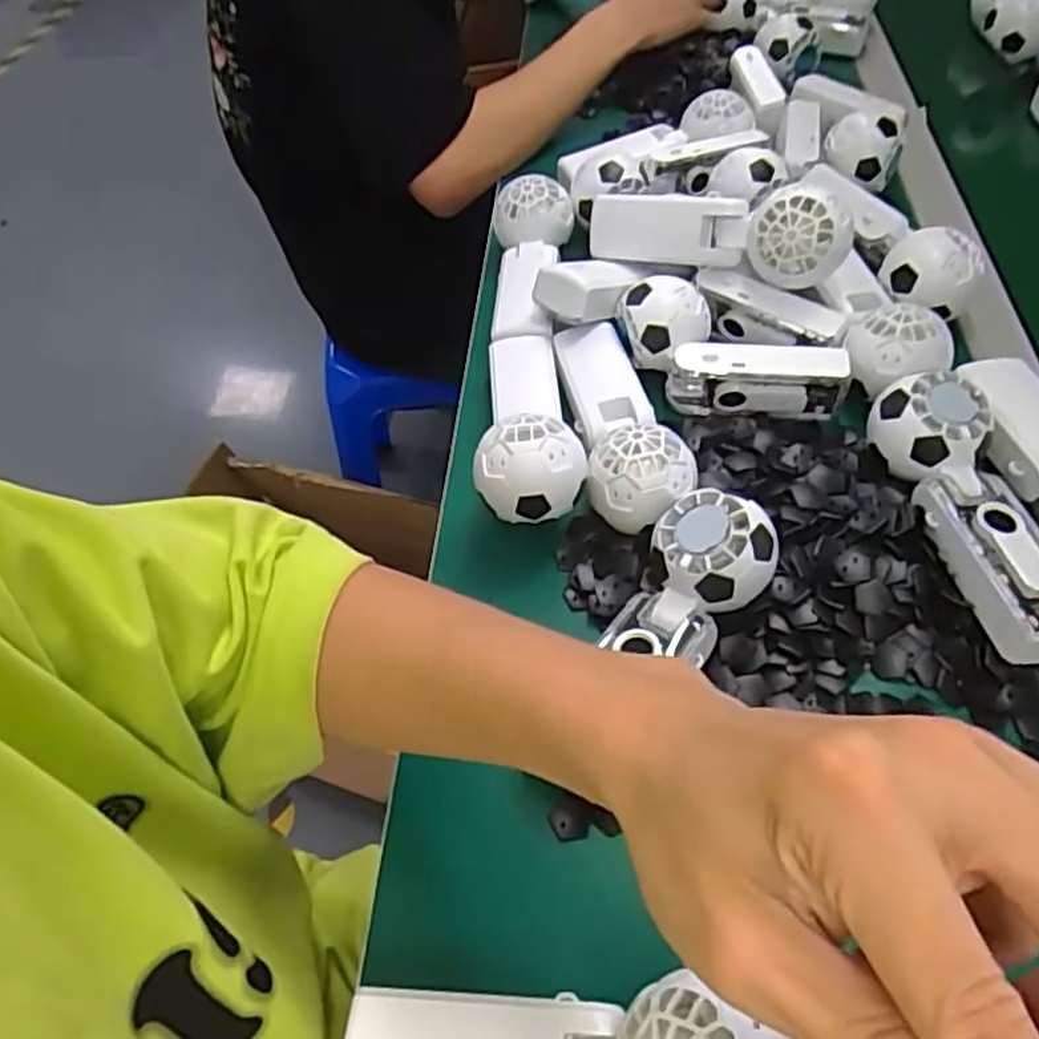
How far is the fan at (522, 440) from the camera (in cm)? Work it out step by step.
Opposite edges: (530, 335), (530, 523)
Physical span ~ 11.9 cm
Span in the image = 523 - 335 = 188 px
Focal length ~ 800 px
Distance = focal length * physical span / span in the image = 800 * 11.9 / 188 = 50.6 cm
